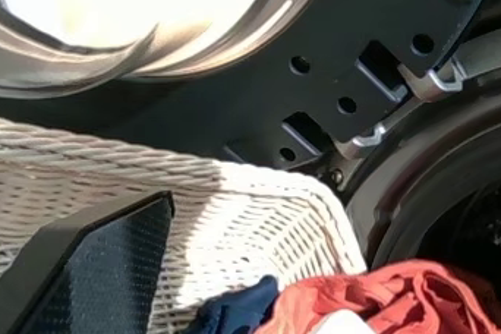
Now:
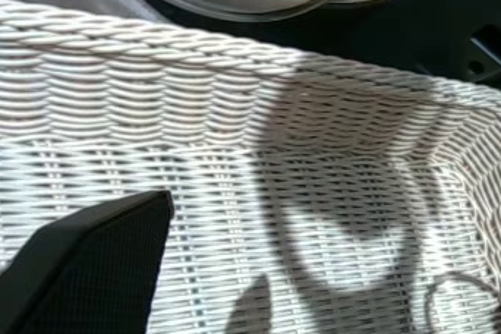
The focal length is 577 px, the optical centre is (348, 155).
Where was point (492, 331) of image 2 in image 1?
out of view
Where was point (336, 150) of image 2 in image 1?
hidden
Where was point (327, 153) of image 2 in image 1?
hidden
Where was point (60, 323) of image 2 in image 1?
on the gripper
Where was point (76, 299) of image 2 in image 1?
on the gripper
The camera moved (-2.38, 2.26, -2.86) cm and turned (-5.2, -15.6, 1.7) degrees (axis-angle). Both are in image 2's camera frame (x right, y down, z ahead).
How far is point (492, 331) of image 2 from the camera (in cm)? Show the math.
Same point in image 1: out of view, so can't triangulate
Depth ~ 36.5 cm
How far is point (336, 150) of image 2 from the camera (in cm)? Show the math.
Same point in image 1: hidden, so can't triangulate
Depth ~ 34.3 cm
